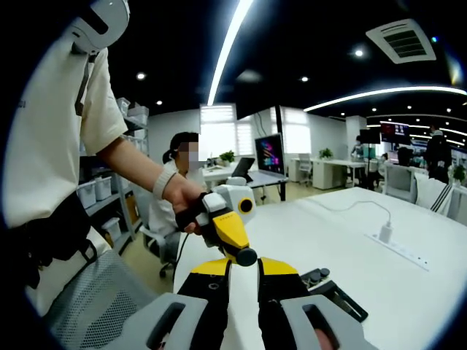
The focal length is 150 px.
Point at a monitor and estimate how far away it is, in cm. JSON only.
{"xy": [270, 151], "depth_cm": 91.1}
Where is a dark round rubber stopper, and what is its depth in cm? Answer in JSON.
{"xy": [246, 257], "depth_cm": 11.9}
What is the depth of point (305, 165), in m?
4.207
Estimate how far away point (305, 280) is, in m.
0.219
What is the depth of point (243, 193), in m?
0.258
